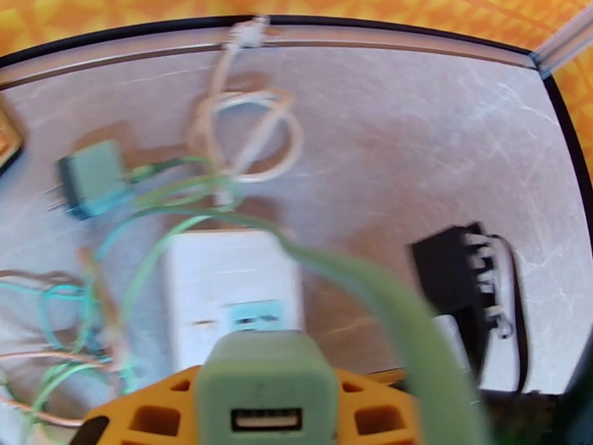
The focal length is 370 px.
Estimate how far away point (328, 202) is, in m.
0.269
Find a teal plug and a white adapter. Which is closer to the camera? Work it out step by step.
Teal plug: pixel (264, 386), depth ≈ 5.5 cm
White adapter: pixel (231, 280), depth ≈ 21.0 cm
Compare the depths: 5.5 < 21.0
Closer: teal plug
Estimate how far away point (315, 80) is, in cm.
29.5
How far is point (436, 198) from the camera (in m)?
0.290
